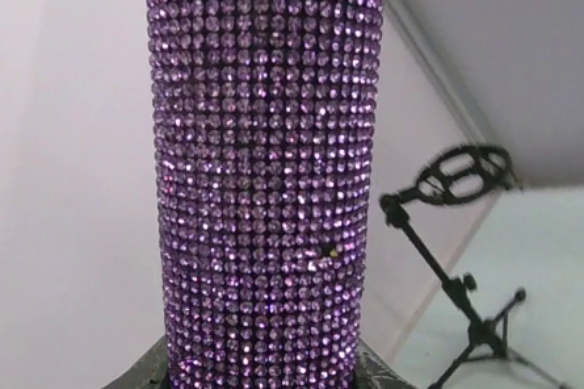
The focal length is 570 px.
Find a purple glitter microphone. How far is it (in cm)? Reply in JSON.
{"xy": [265, 21], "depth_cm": 8.3}
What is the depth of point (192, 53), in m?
0.087
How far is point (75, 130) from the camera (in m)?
0.659
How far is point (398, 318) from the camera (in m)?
0.931
